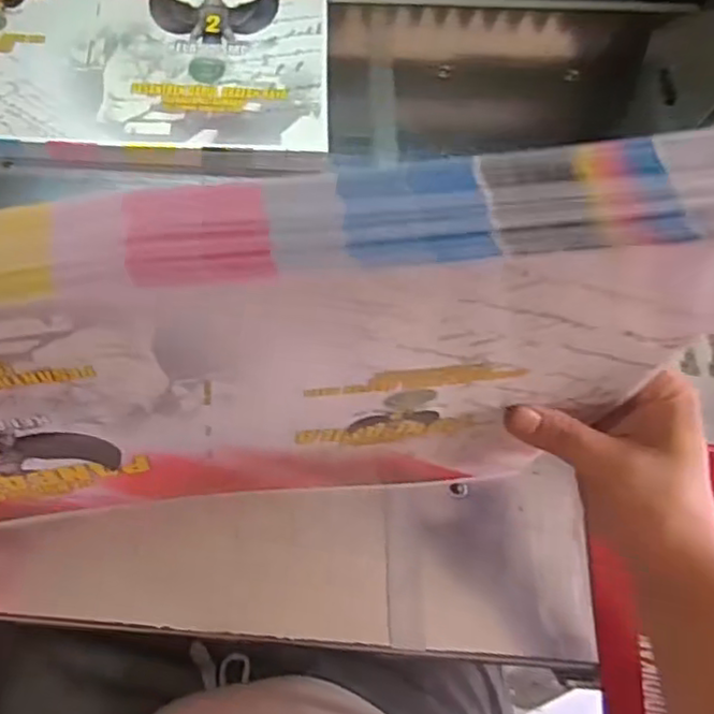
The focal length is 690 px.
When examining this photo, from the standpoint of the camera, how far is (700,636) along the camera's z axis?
40.2 centimetres

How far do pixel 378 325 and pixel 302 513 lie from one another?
0.273 m

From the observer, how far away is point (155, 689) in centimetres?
54.9

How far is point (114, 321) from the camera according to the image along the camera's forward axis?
0.228 m

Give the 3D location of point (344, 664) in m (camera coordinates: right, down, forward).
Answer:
(-0.019, 0.239, 0.560)

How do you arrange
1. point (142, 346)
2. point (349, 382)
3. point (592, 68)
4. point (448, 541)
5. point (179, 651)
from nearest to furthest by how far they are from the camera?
1. point (142, 346)
2. point (349, 382)
3. point (448, 541)
4. point (179, 651)
5. point (592, 68)

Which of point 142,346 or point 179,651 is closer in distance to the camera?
point 142,346

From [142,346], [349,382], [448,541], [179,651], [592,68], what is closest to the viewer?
[142,346]

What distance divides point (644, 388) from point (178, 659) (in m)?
0.411

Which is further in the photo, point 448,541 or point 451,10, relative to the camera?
point 451,10

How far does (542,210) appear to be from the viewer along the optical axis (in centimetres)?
23.9

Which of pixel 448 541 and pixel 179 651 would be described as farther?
pixel 179 651

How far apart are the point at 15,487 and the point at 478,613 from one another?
31.5 centimetres

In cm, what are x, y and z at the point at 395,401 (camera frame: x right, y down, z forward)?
(1.3, 2.2, 36.4)

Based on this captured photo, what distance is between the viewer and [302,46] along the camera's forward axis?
636 mm

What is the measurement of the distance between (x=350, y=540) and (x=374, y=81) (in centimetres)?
41.7

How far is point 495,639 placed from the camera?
494mm

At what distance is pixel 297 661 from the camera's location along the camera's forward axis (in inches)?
22.32

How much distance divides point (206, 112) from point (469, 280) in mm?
429

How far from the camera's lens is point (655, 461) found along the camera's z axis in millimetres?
394

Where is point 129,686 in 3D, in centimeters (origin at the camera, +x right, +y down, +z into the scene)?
(-19.1, 27.0, 54.5)

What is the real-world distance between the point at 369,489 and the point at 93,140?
37.3cm

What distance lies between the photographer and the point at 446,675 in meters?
0.602
